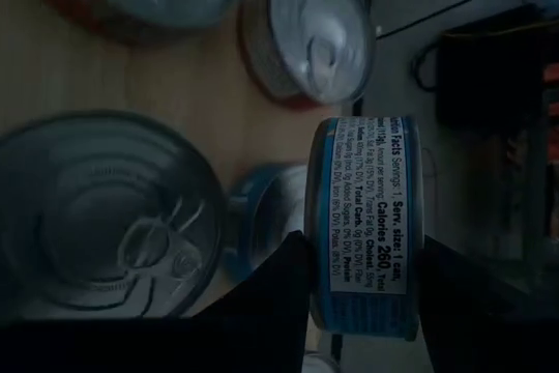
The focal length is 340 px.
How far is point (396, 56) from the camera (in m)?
1.858
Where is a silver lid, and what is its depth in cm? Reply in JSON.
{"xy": [321, 30], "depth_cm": 19.8}
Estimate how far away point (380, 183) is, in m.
0.092
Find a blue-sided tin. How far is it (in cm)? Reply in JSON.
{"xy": [362, 203], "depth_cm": 9.1}
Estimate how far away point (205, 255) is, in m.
0.150
